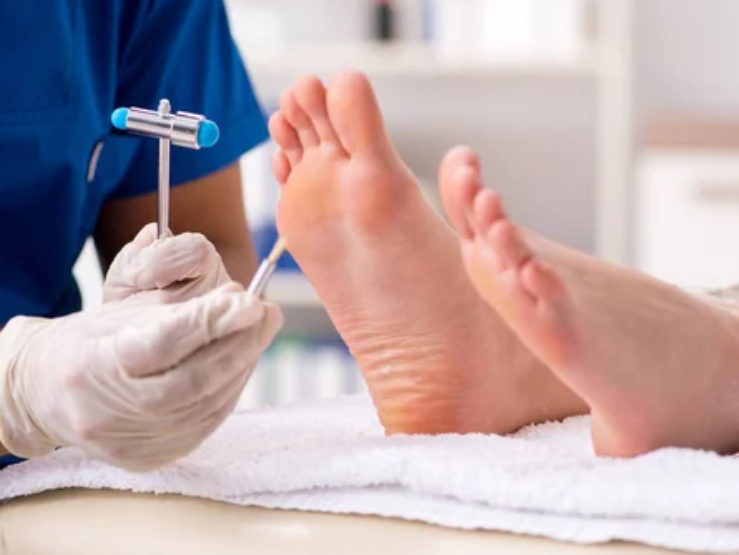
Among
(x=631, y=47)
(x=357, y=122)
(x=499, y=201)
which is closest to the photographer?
(x=499, y=201)

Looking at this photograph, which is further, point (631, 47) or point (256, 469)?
point (631, 47)

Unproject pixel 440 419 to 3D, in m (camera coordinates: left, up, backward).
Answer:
(-0.04, -0.09, -0.81)

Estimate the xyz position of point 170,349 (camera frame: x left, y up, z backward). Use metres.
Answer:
(0.10, -0.04, -0.68)

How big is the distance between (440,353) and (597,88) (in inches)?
102

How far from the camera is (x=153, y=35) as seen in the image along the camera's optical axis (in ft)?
4.05

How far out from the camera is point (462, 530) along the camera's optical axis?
0.66 metres

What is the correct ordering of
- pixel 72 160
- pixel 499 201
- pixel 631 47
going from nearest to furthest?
pixel 499 201 < pixel 72 160 < pixel 631 47

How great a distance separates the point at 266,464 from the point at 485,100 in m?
2.66

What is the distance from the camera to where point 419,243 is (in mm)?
809

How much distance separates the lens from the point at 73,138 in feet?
3.65

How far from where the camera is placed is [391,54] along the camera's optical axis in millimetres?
3048

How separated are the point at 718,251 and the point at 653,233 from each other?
13 centimetres

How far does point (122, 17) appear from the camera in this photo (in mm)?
1206

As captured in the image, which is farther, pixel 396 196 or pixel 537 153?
pixel 537 153

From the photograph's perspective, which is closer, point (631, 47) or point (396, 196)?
point (396, 196)

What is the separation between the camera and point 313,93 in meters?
0.81

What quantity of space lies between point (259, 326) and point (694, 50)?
2701 millimetres

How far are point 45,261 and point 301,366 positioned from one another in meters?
1.88

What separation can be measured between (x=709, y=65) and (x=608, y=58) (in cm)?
51

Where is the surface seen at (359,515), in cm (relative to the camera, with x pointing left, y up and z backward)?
(1, -12, -69)

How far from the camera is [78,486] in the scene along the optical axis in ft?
2.49

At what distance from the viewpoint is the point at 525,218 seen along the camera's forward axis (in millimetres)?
3321
